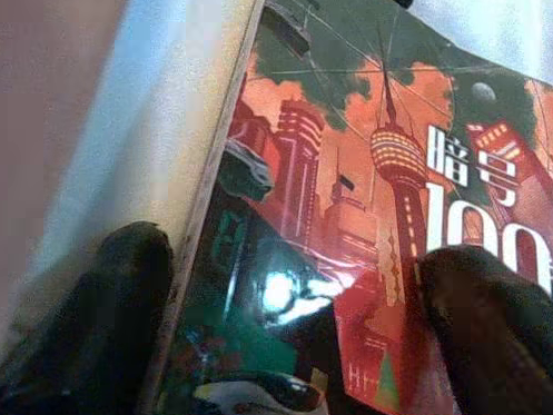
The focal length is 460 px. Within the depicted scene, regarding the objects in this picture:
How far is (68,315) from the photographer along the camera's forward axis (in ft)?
0.211

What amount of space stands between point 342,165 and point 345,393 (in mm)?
50

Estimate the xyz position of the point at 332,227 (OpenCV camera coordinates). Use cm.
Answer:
(1.2, 0.5, 9.8)

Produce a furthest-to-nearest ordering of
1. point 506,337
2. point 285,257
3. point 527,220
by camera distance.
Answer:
point 527,220 > point 285,257 > point 506,337

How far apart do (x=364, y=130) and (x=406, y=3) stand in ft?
0.188

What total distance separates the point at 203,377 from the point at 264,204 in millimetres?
37

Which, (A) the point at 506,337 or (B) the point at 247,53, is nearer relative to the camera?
(A) the point at 506,337

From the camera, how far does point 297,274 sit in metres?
0.091

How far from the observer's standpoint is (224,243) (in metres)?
0.088

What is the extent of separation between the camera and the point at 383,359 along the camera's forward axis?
0.090 metres

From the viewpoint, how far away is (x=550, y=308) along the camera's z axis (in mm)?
69

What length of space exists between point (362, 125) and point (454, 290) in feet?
0.154

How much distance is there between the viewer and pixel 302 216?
3.80 inches

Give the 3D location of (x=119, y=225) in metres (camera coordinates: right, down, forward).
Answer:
(-0.033, 0.004, 0.093)

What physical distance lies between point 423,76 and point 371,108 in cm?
2.8

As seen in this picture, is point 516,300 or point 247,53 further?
point 247,53

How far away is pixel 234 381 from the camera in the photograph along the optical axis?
0.256ft

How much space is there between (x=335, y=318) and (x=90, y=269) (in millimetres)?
48

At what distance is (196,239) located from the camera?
87mm

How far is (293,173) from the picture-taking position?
0.100 metres

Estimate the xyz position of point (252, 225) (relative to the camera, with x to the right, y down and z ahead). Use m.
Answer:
(-0.005, 0.004, 0.092)

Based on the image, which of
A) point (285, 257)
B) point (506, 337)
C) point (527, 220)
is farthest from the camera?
point (527, 220)
